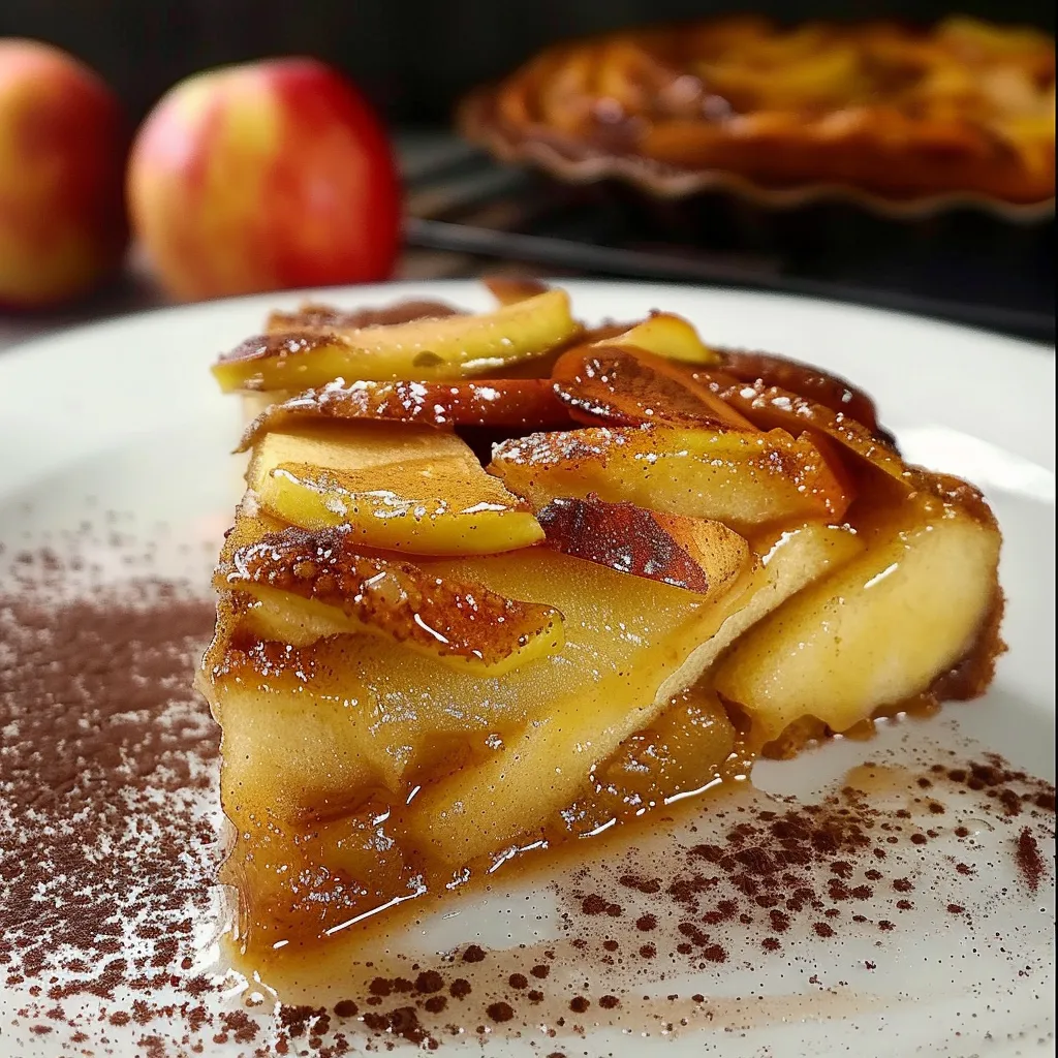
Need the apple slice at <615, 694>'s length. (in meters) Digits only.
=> 0.070
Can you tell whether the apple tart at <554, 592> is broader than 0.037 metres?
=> yes
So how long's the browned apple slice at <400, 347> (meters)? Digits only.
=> 0.054
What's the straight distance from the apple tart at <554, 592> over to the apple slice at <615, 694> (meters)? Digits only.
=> 0.016
